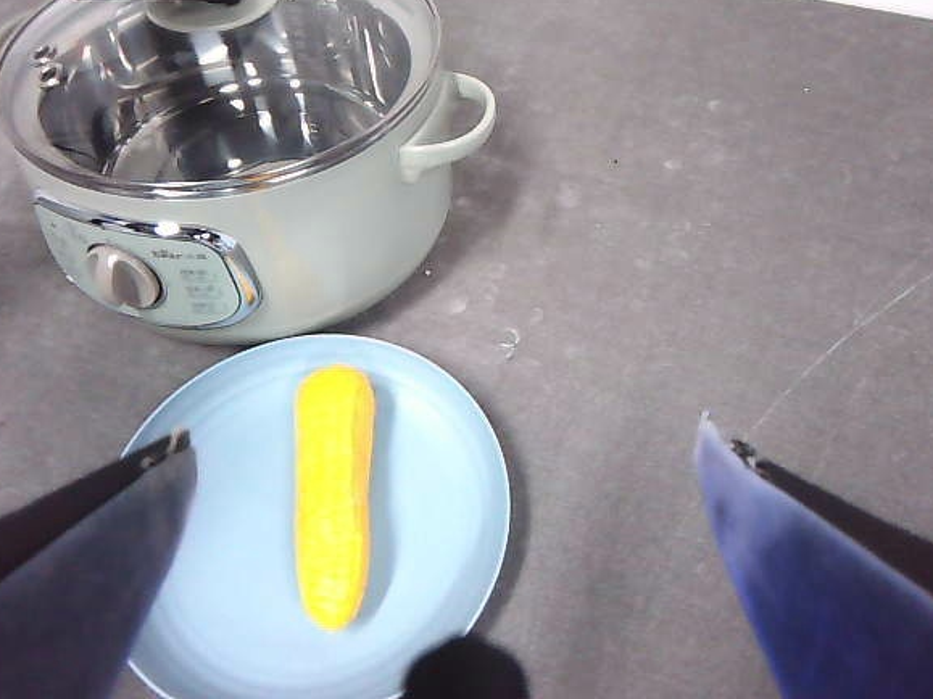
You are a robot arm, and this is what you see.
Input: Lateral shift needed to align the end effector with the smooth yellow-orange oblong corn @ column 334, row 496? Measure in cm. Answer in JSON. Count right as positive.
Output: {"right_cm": -5.5}
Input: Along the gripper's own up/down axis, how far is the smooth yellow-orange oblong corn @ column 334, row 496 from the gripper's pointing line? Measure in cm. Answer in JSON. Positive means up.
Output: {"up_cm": -13.1}
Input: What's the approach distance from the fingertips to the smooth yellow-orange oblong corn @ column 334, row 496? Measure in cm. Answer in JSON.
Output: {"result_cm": 16.9}
